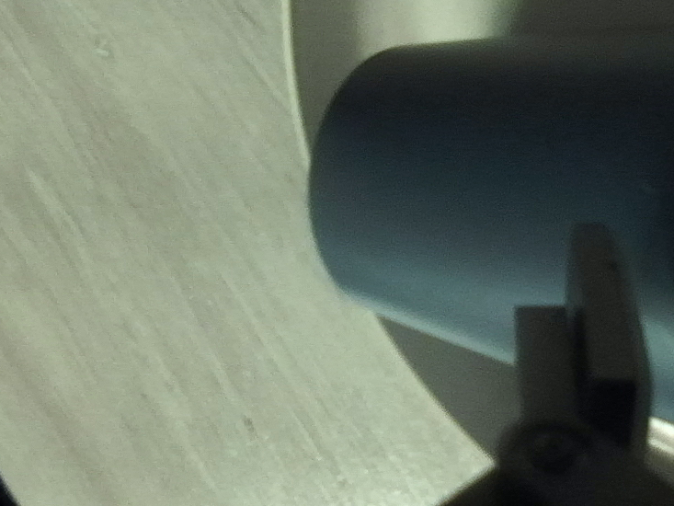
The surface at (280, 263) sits 309 mm from the camera.
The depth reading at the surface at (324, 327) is 305 mm.
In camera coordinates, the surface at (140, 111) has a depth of 327 mm.
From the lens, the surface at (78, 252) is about 370 mm away.
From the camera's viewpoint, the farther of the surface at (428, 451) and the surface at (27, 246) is the surface at (27, 246).
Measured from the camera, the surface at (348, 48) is 261 mm away.
